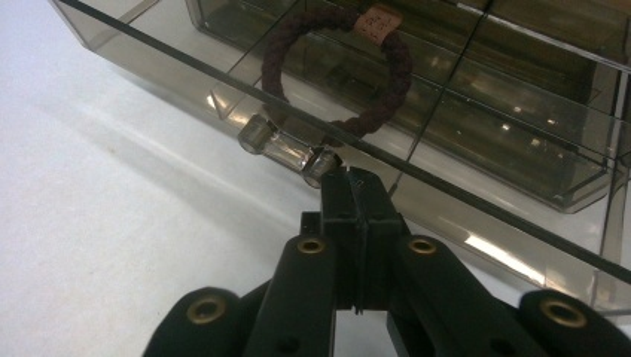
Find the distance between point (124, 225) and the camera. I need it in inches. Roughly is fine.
5
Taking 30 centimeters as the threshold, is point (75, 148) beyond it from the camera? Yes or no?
no
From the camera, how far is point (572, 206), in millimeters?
153
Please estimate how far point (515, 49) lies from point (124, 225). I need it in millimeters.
244
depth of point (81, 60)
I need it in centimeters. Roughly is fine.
19
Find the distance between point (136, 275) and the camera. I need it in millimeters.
129
